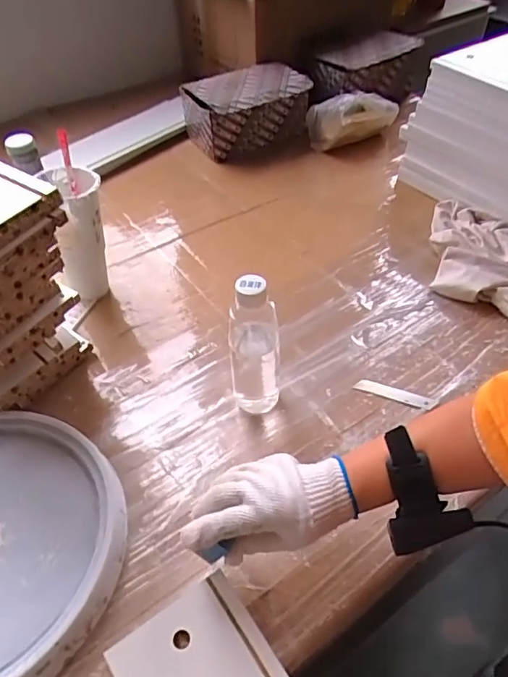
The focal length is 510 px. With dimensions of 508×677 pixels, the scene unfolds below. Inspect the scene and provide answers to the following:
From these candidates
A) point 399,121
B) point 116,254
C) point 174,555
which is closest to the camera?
point 174,555

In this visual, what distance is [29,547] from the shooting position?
1.674 feet

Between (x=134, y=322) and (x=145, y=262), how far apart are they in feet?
0.459

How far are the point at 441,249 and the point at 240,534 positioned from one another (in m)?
0.603

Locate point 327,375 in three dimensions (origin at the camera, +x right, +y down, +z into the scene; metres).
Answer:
(0.098, 0.050, 0.678)

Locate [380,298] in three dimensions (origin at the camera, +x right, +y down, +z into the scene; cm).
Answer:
(19.6, -6.2, 78.7)

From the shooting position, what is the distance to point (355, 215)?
100.2cm

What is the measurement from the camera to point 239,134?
1153 mm

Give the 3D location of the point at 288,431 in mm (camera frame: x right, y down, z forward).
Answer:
(42, 114, 621)

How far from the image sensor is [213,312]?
0.788m

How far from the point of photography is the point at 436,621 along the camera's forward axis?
4.040 ft

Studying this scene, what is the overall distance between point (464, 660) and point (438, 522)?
40.04 inches

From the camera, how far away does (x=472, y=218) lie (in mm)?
838

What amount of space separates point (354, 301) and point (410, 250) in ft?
0.596

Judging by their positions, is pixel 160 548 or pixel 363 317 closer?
pixel 160 548

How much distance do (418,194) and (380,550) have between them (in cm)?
73.3

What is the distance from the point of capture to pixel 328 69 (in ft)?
4.175

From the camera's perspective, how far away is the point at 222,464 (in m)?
0.590

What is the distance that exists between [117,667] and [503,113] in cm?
98.2

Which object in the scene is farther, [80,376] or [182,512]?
[80,376]

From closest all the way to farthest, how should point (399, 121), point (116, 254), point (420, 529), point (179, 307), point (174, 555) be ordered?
point (420, 529) < point (174, 555) < point (179, 307) < point (116, 254) < point (399, 121)

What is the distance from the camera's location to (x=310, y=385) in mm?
668
